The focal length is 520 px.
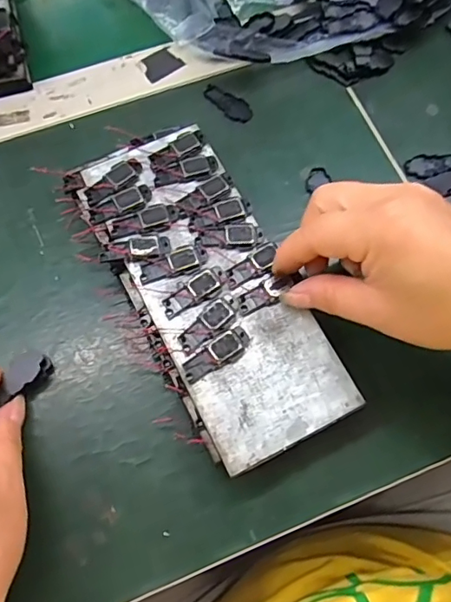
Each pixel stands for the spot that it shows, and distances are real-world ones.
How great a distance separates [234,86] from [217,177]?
0.10 meters

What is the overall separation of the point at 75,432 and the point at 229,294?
115 mm

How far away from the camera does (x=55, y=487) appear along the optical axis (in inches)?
10.99

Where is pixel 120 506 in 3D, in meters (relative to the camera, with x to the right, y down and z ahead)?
(-0.056, 0.109, 0.279)

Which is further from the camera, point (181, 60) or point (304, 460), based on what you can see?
point (181, 60)

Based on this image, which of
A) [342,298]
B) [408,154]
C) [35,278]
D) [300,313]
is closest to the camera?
[342,298]

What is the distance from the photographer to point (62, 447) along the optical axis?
0.29m

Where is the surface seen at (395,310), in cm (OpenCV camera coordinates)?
(7.8, 0.5, 24.0)

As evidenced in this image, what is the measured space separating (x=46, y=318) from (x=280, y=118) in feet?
0.68

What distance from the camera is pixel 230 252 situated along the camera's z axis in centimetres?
29.9

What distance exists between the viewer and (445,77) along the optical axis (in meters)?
0.38

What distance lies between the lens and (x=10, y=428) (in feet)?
0.89

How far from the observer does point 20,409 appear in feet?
0.94

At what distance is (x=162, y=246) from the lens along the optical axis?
0.30 meters

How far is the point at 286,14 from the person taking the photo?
38.6cm

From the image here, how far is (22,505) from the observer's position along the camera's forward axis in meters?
0.25

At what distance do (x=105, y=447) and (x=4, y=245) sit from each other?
0.472 feet

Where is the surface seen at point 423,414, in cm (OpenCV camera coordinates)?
(10.9, 6.2, 29.0)

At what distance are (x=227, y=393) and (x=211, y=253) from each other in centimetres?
7.9

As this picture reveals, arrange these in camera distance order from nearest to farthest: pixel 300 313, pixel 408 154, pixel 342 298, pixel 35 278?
pixel 342 298
pixel 300 313
pixel 35 278
pixel 408 154

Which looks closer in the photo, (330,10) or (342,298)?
(342,298)

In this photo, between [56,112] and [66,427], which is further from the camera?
[56,112]

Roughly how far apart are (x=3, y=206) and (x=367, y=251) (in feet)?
0.78
